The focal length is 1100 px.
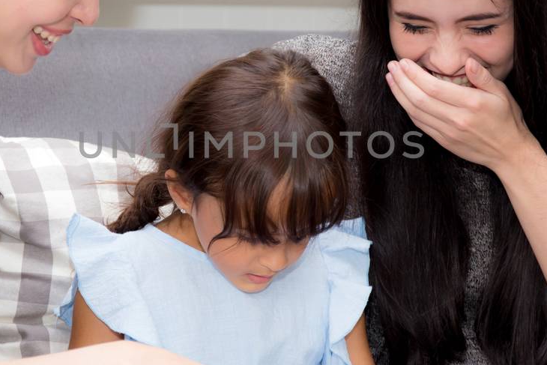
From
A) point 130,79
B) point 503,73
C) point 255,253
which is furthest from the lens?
point 130,79

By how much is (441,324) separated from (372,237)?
0.14m

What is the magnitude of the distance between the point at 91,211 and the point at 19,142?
157 millimetres

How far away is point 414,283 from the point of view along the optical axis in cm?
139

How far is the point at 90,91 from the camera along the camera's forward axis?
1667 mm

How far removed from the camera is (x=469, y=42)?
1.34 metres

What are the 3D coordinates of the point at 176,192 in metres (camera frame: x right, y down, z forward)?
(-0.11, 0.01, 1.26)

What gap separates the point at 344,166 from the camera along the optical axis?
1248 mm

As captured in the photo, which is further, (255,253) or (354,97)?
(354,97)

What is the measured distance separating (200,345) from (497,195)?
453 millimetres

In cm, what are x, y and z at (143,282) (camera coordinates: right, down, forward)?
(-15, 11, 125)

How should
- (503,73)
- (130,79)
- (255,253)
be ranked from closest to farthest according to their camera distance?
(255,253) → (503,73) → (130,79)

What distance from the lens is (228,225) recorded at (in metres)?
1.18

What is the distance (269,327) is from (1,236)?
0.38 m

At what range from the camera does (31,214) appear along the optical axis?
141 centimetres

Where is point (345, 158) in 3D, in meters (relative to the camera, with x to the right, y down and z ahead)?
(0.09, -0.03, 1.31)

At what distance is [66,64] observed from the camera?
1.68 meters

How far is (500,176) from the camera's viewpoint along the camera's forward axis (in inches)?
53.1

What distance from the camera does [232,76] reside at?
1.25 metres

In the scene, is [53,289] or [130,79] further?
[130,79]

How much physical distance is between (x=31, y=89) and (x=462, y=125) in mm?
672

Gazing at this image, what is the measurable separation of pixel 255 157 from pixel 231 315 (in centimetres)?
21
